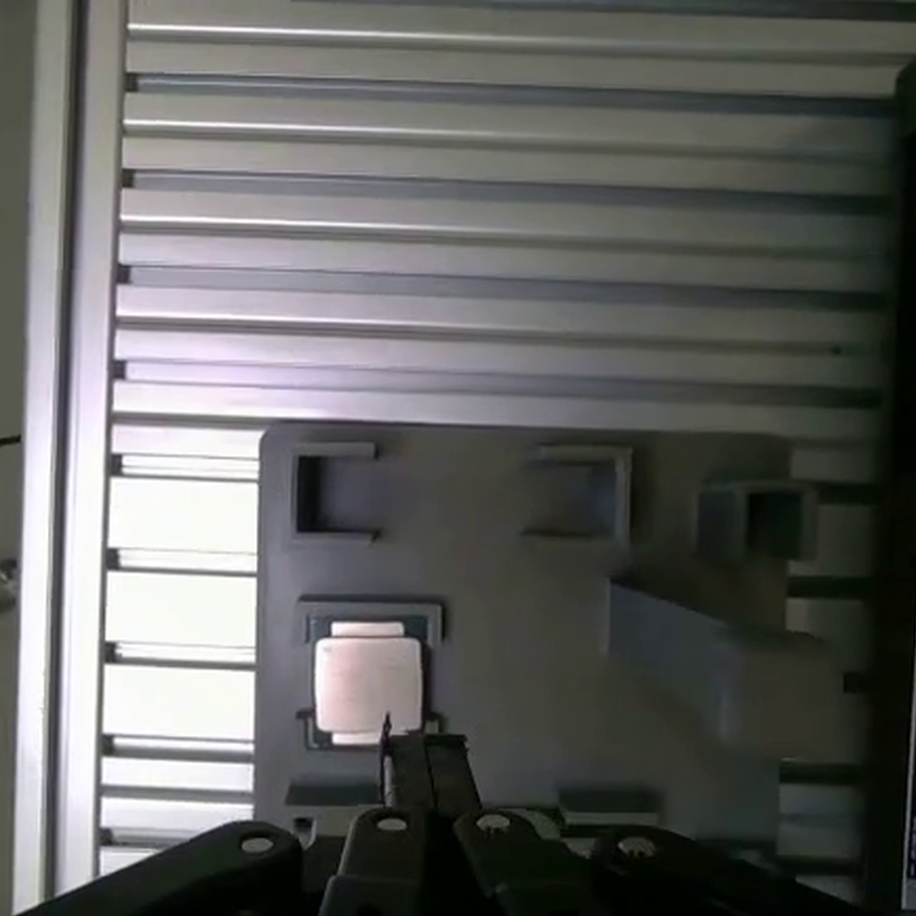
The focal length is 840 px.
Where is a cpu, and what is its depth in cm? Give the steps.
Location: (371, 685)
Endpoints: (314, 691), (422, 691)
Size in pixels = 422 − 314 = 108 px
Actual size ≈ 4.2 cm
Distance = focal length × actual size ÷ size in pixels = 840 × 4.2 ÷ 108 = 32.7 cm
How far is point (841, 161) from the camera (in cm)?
33.9
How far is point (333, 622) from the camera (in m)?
0.331
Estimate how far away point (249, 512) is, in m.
0.348
